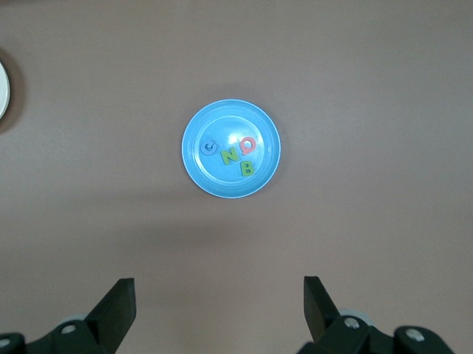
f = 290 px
Along the gripper's pointing direction, would the blue plate at (230, 140) lie beyond a 870 mm advance? Return a boolean.
False
Wrist camera view: which way, up or down, to aim the gripper at the blue plate at (230, 140)? Use a full sentence.
In image space, the end effector points at the blue plate at (230, 140) after moving up.
